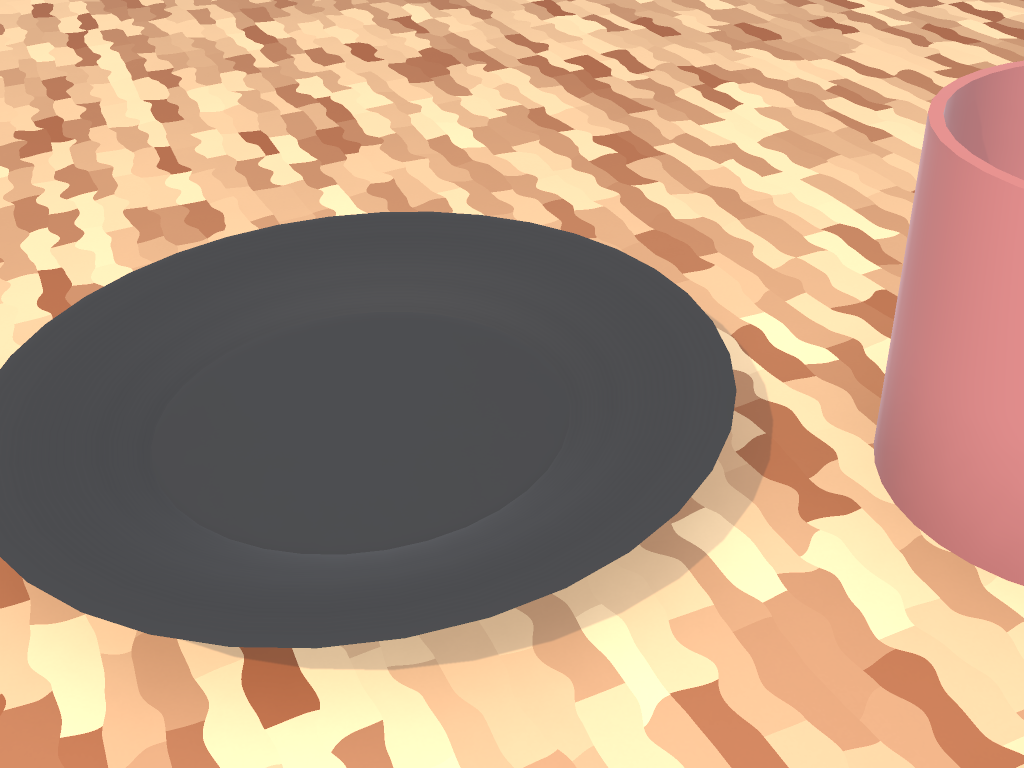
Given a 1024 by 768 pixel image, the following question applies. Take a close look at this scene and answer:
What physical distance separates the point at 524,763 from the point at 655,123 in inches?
12.40

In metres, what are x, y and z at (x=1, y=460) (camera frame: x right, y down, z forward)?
(-0.117, 0.018, 0.269)

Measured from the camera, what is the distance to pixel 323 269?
1.154ft

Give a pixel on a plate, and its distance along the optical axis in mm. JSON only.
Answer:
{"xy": [355, 429], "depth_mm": 294}

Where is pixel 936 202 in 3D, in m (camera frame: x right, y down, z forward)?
(0.084, -0.036, 0.232)

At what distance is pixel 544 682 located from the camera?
22.8 cm

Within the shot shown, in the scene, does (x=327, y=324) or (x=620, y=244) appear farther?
(x=620, y=244)

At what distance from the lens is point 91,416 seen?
0.292 m

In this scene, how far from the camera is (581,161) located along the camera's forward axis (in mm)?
440

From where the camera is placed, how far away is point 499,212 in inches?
15.97

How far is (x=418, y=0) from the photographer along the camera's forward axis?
631mm

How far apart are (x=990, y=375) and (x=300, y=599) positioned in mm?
142

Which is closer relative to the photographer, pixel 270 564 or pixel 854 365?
pixel 270 564

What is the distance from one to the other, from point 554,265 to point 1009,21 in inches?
13.54

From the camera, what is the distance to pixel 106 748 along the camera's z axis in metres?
0.218

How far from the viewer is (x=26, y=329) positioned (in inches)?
13.80

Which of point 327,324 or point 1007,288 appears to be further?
point 327,324

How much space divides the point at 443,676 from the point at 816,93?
34.6cm
